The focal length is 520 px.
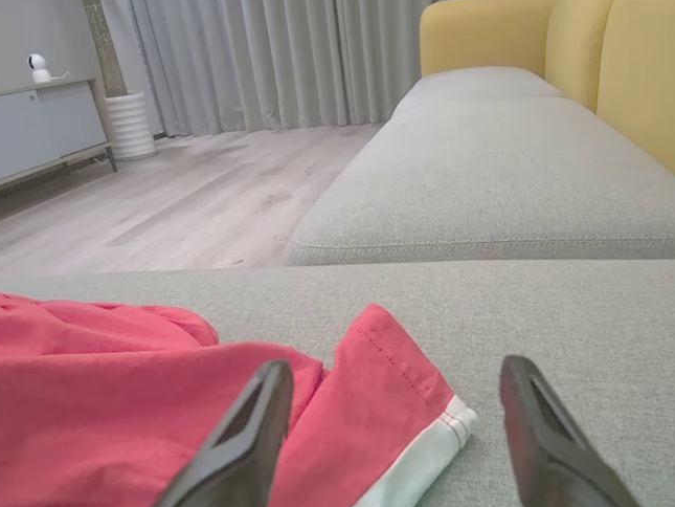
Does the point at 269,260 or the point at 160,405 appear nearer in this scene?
the point at 160,405

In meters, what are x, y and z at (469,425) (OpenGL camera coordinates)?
(0.059, -0.077, -0.219)

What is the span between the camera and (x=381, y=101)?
3738 millimetres

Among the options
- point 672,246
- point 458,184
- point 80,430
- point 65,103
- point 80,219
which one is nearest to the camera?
point 80,430

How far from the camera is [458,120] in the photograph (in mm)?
1156

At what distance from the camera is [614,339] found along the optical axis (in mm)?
286

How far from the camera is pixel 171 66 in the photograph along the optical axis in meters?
3.991

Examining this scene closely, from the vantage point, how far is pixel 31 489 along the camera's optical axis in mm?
188

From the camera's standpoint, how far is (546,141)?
869 mm

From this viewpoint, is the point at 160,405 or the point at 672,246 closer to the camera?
the point at 160,405

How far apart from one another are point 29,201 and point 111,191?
0.405 meters

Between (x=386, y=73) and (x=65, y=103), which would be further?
(x=386, y=73)

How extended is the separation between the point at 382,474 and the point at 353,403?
0.030 metres

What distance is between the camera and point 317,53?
3.735m

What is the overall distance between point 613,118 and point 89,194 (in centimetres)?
236.2

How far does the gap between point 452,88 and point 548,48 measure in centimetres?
85.2

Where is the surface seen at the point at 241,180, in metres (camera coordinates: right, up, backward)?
(-0.444, 0.330, -2.550)

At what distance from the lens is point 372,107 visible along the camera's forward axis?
3.771 meters

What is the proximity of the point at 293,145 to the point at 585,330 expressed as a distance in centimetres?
313.2

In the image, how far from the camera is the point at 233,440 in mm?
84

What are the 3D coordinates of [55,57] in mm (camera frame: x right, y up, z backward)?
(-1574, 1088, -3223)

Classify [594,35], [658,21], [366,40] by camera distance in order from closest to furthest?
[658,21], [594,35], [366,40]

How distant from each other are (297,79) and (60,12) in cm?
142.0
